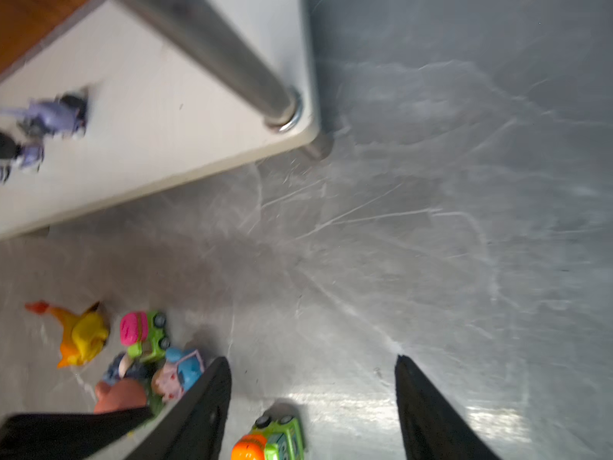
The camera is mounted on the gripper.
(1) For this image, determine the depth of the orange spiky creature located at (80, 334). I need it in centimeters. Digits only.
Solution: 29.4
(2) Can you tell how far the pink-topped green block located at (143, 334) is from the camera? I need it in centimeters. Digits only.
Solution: 27.0
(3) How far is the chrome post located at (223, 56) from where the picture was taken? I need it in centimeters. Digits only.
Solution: 11.1
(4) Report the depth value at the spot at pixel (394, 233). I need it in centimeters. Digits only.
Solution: 19.9
